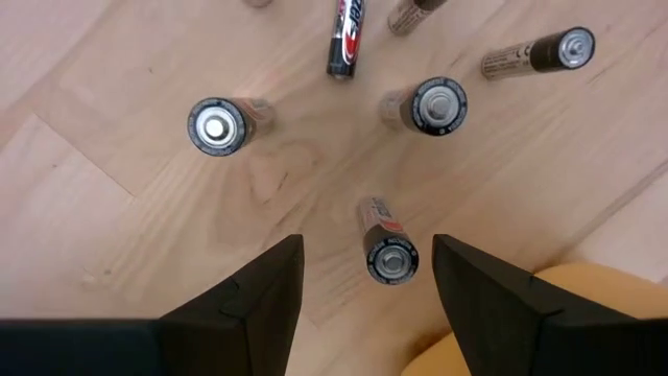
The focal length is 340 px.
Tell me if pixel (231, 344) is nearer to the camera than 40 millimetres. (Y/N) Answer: N.
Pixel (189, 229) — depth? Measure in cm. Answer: 13.3 centimetres.
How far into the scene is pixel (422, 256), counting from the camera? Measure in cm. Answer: 14.2 centimetres.
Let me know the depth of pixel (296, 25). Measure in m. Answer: 0.117 metres.
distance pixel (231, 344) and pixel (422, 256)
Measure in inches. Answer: 3.9 inches.
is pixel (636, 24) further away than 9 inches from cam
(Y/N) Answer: N.
